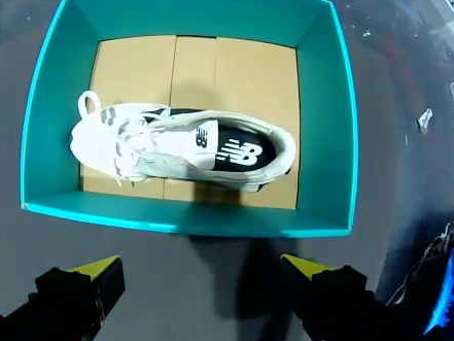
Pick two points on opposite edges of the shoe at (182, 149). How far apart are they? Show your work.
Actual size ≈ 7.5 cm
Edge pixels: (178, 178), (189, 110)
Apparent size = √((189 - 178)² + (178 - 110)²) = 69 px
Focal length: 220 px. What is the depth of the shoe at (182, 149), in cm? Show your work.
Depth = focal length × actual size / apparent size = 220 × 7.5 / 69 = 23.9 cm
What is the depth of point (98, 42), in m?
0.306
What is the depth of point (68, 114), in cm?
26.8
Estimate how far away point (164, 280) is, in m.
0.329
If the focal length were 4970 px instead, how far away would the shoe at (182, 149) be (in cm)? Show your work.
Depth = focal length × actual size / apparent size = 4970 × 7.5 / 69 = 540.2 cm
